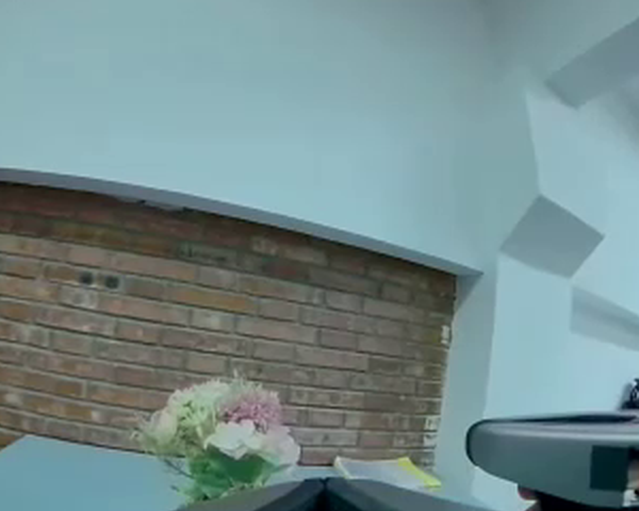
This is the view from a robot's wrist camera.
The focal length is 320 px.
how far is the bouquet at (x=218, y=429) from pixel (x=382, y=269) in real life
approximately 80.8 cm
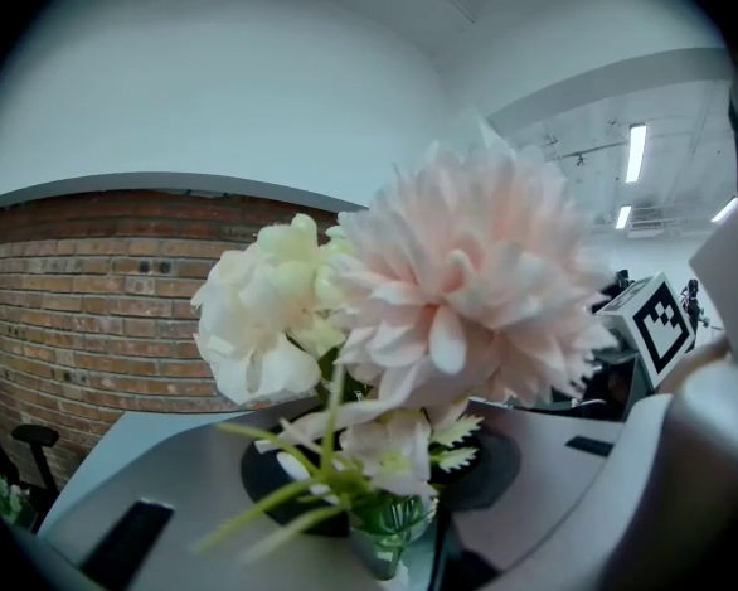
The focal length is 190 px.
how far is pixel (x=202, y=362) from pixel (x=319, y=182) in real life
approximately 63.1 cm
